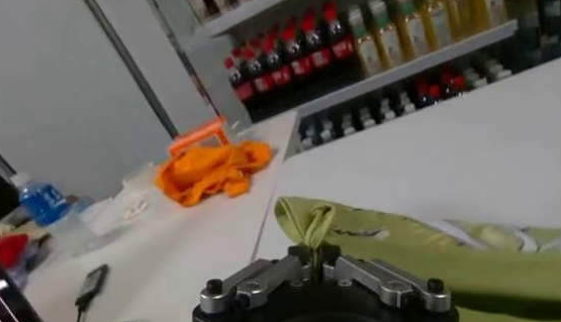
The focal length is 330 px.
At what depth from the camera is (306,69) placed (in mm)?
1088

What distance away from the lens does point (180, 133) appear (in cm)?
195.2

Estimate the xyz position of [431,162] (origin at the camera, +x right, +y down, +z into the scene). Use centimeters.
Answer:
(20.4, 0.1, 44.3)

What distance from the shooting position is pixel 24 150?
2160mm

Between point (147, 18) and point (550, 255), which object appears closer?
point (550, 255)

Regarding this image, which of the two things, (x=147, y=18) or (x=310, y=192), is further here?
(x=147, y=18)

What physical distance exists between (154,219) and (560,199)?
2.271ft

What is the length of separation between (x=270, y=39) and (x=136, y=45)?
0.96 m

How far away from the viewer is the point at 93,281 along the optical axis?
1.924 ft

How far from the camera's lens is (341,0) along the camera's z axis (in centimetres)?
125.5

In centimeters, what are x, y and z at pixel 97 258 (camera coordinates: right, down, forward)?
(-37.4, 20.1, 68.7)

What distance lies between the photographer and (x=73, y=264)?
0.72 metres

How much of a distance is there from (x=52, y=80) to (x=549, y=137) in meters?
2.24

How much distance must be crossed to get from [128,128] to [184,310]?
1774 millimetres

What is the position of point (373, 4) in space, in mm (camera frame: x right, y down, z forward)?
(283, -475, 1010)

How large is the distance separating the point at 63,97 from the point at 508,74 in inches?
85.03

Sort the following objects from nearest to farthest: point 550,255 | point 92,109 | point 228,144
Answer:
point 550,255 < point 228,144 < point 92,109

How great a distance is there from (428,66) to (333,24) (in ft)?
1.04

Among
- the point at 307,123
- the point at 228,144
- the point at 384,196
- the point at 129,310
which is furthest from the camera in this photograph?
the point at 307,123

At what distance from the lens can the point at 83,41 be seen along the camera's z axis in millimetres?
1773

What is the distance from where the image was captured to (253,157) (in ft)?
2.41

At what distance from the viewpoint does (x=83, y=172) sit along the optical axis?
2.19 metres

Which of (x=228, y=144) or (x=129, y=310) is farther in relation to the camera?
(x=228, y=144)
